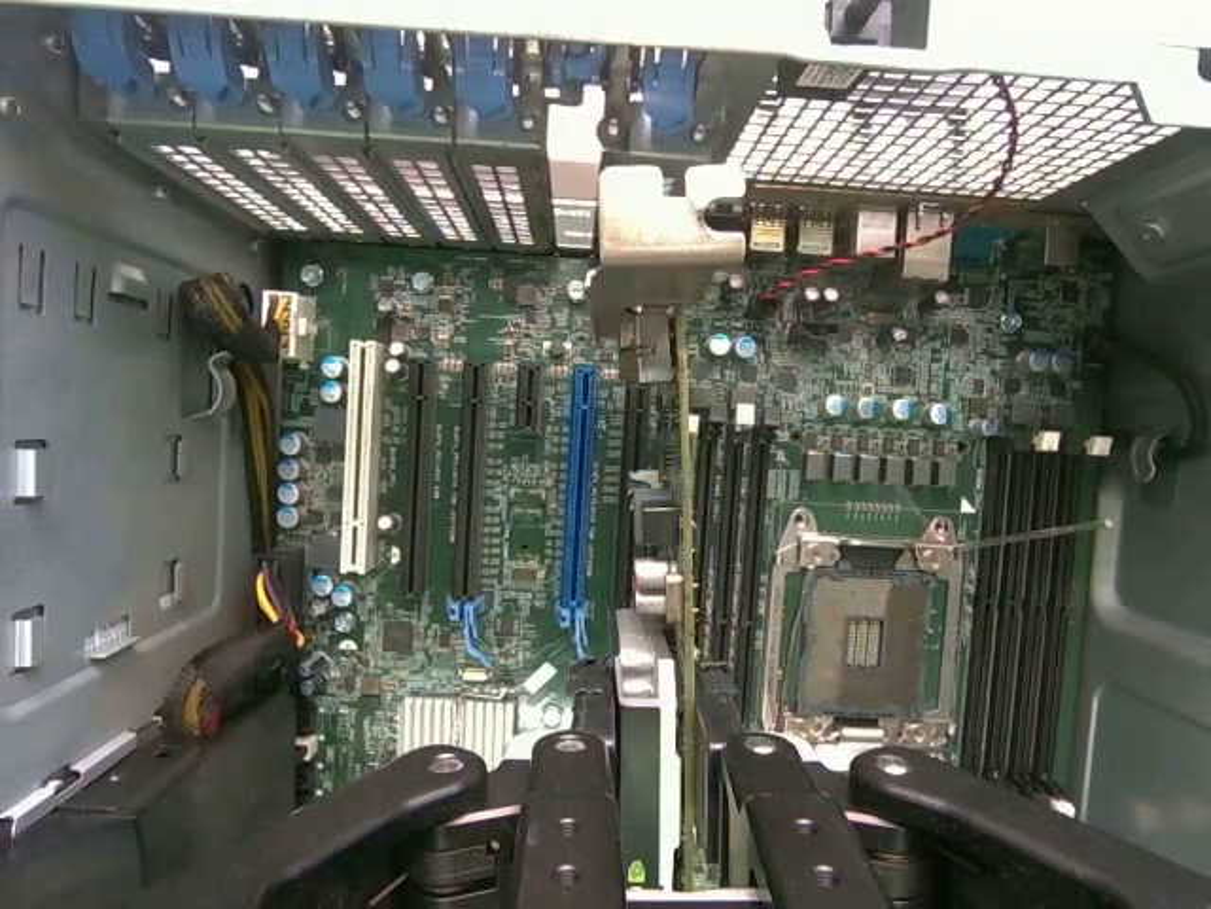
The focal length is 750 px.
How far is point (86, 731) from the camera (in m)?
0.190
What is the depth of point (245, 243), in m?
0.262
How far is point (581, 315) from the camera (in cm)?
28.5
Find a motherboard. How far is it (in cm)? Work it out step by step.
Location: (481, 464)
Edges: (278, 519), (982, 502)
Size in pixels = √((982 − 278)² + (519 − 502)²) = 704 px
Actual size ≈ 27.2 cm
Depth = focal length × actual size ÷ size in pixels = 750 × 27.2 ÷ 704 = 29.0 cm
